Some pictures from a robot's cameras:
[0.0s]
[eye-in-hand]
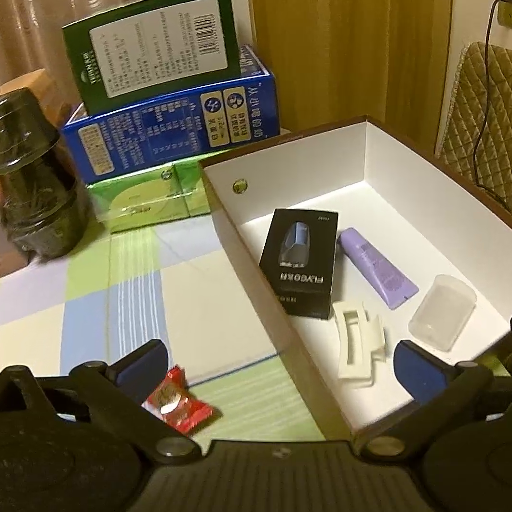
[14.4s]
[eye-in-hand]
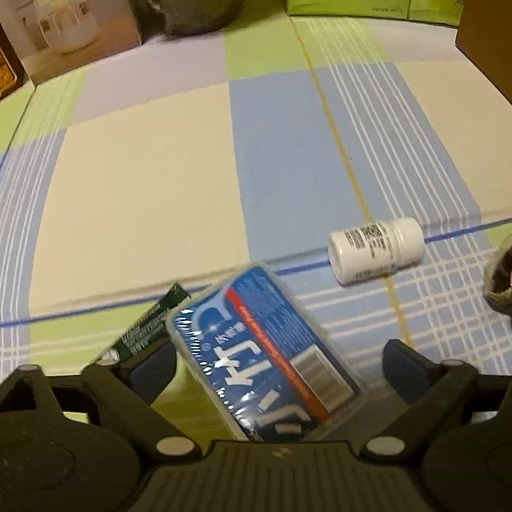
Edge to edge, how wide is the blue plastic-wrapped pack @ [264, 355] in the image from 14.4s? 51 millimetres
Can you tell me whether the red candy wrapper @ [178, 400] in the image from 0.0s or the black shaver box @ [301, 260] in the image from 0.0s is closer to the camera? The red candy wrapper
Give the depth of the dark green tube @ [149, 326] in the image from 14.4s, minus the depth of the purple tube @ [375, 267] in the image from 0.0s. -231 millimetres
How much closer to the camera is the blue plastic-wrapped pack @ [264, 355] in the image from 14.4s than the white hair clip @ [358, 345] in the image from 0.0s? 192 millimetres
